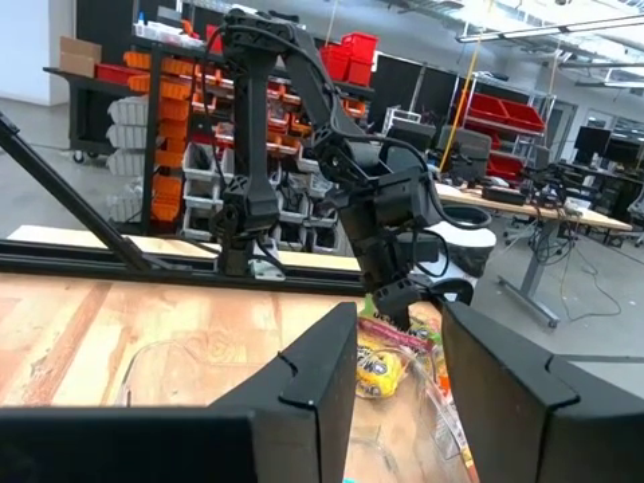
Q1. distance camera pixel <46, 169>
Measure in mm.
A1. 588 mm

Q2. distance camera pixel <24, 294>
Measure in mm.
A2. 585 mm

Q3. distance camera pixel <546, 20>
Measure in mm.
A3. 4612 mm

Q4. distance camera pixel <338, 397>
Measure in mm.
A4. 74 mm

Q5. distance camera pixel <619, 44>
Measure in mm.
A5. 4779 mm

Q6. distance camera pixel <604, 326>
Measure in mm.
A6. 2825 mm

